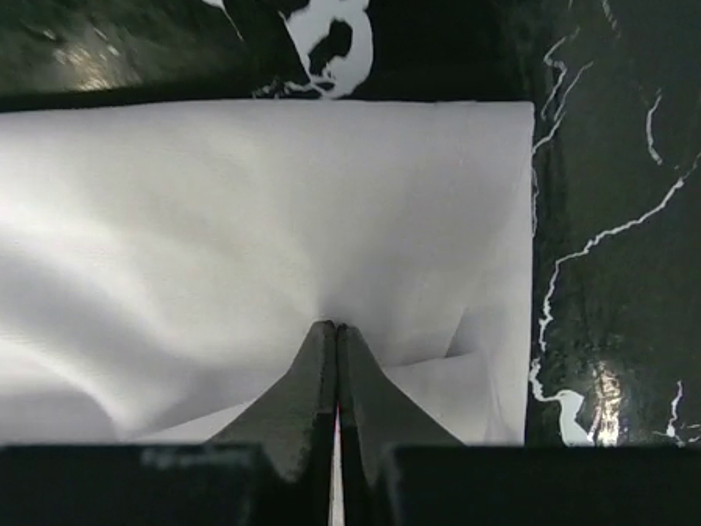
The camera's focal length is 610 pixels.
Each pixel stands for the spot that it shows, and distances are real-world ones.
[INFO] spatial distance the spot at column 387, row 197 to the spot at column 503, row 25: 4.1 cm
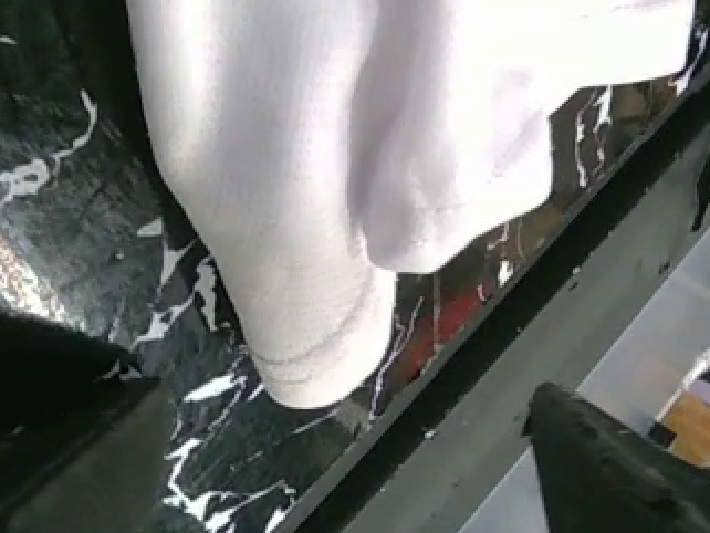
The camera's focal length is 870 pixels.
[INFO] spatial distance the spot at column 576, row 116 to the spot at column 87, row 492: 18.8 cm
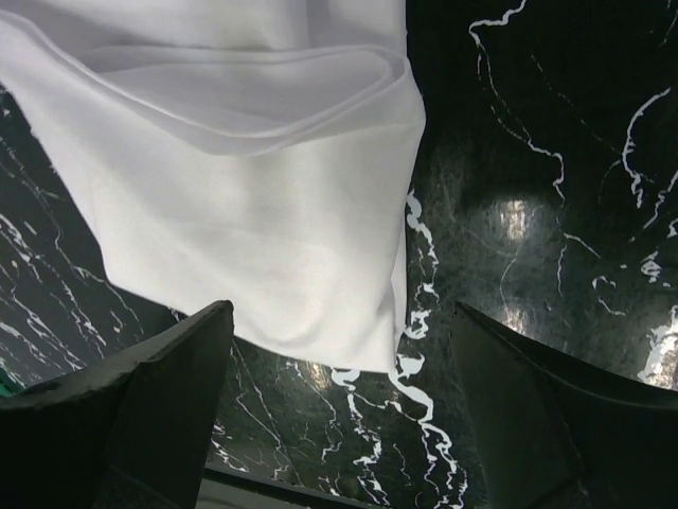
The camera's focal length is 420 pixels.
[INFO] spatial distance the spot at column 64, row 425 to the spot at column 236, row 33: 12.7 cm
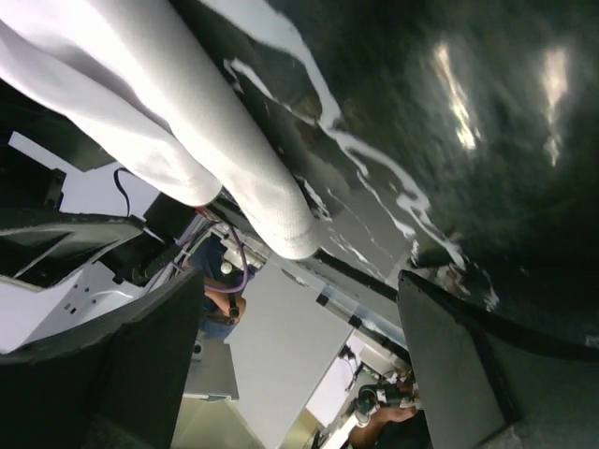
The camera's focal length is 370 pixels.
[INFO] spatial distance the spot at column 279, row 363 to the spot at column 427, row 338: 238.7 cm
